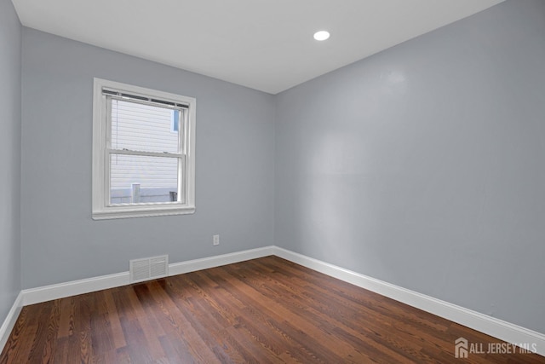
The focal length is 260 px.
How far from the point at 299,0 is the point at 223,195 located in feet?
8.12

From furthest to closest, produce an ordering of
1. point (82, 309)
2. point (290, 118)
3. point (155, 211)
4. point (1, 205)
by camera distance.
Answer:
point (290, 118), point (155, 211), point (82, 309), point (1, 205)

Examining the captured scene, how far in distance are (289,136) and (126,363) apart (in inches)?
123

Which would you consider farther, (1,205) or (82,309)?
(82,309)

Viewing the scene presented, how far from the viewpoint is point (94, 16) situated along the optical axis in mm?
2264

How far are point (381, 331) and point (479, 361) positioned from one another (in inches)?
23.9

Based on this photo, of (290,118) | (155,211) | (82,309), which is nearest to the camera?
(82,309)

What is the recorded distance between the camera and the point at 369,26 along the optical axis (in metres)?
2.35

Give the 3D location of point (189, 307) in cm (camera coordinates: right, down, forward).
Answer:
(-77, 116, 245)

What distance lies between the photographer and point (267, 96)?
4172 mm

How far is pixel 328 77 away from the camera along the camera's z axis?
132 inches

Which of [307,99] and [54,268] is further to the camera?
[307,99]

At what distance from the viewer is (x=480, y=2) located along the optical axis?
6.59ft

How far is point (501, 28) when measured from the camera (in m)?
2.01

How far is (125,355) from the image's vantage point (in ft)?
5.82

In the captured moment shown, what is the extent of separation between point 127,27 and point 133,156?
1321 mm

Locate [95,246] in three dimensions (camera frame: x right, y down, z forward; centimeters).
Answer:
(-185, 68, 276)

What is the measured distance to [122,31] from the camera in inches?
98.0

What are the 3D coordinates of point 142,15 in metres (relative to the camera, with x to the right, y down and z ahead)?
(-1.10, -1.41, 2.24)

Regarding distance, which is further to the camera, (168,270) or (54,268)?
(168,270)

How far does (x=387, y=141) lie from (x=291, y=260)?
2.13 m

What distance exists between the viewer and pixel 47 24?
238 cm

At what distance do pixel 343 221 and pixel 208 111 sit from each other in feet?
7.40
